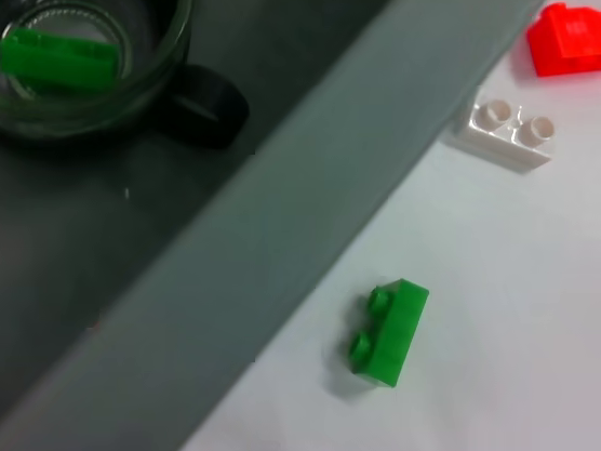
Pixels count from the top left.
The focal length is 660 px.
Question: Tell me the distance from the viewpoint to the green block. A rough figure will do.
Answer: roughly 7 inches

